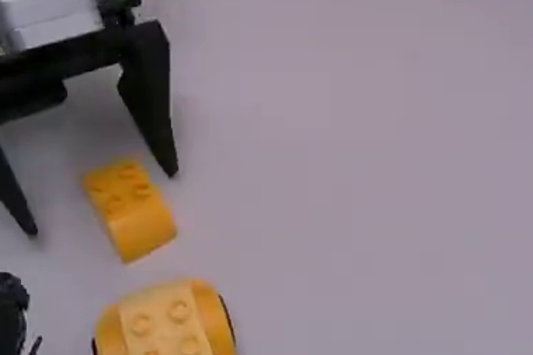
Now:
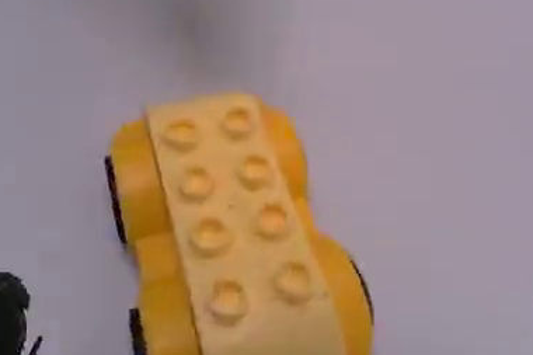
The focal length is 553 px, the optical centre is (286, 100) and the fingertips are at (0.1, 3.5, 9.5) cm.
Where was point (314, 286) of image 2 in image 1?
out of view
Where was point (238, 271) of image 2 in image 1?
out of view
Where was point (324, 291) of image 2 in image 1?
out of view
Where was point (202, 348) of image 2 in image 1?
out of view
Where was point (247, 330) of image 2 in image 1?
out of view
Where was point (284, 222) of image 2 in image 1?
out of view
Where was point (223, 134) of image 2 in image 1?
[169, 321]
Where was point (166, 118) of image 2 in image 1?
[130, 313]
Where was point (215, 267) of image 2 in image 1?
out of view
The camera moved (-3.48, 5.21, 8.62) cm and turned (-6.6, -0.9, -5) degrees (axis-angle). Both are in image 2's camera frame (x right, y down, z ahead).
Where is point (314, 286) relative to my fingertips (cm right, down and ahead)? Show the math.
Same point in image 1: out of view, so can't triangulate
Depth by eye: about 13.2 cm
Right of the camera = (x - centre x) * depth / focal length = (314 - 286) * 13.2 / 553 = 0.7 cm
Down from the camera = (y - centre y) * depth / focal length = (286 - 100) * 13.2 / 553 = 4.4 cm
From the fingertips = (right, down, depth) - fingertips = (0.7, 4.4, 13.2) - (0.1, 3.5, 9.5) = (0.6, 0.9, 3.7) cm
Is that point where the fingertips would close? no
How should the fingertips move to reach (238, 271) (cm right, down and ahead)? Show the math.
Same point in image 1: out of view, so can't triangulate
Depth by eye: about 13.2 cm
Right of the camera = (x - centre x) * depth / focal length = (238 - 286) * 13.2 / 553 = -1.1 cm
Down from the camera = (y - centre y) * depth / focal length = (271 - 100) * 13.2 / 553 = 4.1 cm
From the fingertips = (right, down, depth) - fingertips = (-1.1, 4.1, 13.2) - (0.1, 3.5, 9.5) = (-1.2, 0.6, 3.7) cm
Is that point where the fingertips would close? no
